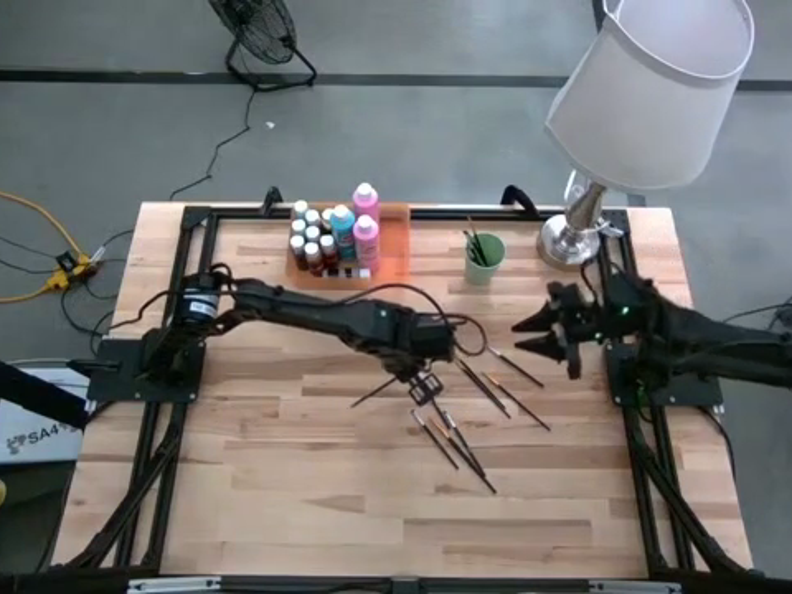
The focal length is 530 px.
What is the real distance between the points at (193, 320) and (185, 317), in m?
0.01
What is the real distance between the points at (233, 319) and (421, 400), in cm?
35.0
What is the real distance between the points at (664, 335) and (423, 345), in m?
0.38
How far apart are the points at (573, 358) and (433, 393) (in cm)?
23.5
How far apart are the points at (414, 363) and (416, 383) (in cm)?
4.0
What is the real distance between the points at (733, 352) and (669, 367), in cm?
11.3
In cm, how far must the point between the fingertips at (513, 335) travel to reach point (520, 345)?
2.5
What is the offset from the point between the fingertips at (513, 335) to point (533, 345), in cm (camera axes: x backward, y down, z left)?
2.9, 1.5, -2.7
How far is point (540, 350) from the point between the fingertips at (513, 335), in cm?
5.2
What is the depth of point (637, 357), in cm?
92.9
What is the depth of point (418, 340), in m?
0.81
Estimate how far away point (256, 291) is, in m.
0.70
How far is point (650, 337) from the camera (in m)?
0.82
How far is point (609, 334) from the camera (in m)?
0.86
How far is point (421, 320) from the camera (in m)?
0.91
